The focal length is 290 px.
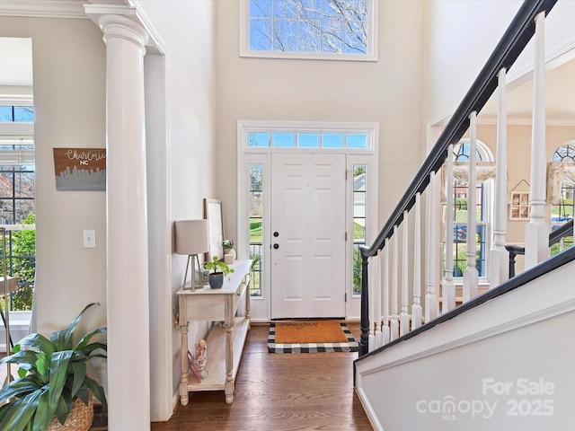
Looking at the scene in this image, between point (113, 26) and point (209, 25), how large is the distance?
207 centimetres

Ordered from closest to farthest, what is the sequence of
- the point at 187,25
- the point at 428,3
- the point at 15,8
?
the point at 15,8 → the point at 187,25 → the point at 428,3

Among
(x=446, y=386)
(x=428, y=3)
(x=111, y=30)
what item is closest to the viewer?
(x=446, y=386)

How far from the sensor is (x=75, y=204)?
179 cm

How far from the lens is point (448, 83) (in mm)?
3047

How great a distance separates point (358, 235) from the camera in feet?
11.8

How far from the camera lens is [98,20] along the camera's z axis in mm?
1401

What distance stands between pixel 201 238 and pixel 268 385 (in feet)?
4.28

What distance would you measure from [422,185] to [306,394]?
175 centimetres

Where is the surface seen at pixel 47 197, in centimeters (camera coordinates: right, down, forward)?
(-147, -11, 177)

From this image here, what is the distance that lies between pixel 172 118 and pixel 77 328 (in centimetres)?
147

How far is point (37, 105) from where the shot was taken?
1.76 m

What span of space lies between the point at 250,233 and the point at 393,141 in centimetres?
209

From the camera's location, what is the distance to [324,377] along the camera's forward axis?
7.76ft

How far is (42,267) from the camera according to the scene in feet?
5.85

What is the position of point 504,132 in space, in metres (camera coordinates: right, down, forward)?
(0.66, -0.25, 0.88)

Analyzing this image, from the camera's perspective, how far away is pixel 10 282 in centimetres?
197

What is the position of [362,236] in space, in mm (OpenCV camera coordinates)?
(934, 263, 3592)

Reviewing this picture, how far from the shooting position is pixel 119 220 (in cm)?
145

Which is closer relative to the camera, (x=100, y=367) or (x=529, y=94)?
(x=100, y=367)

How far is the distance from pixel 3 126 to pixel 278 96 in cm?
264

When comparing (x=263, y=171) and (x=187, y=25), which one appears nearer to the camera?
(x=187, y=25)

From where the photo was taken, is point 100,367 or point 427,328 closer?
point 427,328
